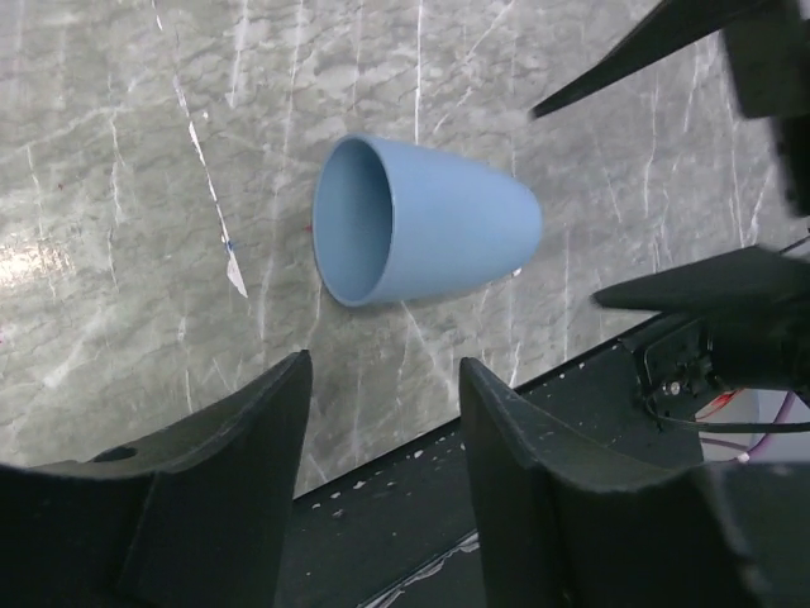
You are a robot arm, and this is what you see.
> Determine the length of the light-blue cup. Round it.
5 in.
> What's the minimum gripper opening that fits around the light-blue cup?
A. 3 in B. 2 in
A
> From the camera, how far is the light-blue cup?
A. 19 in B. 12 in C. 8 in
C
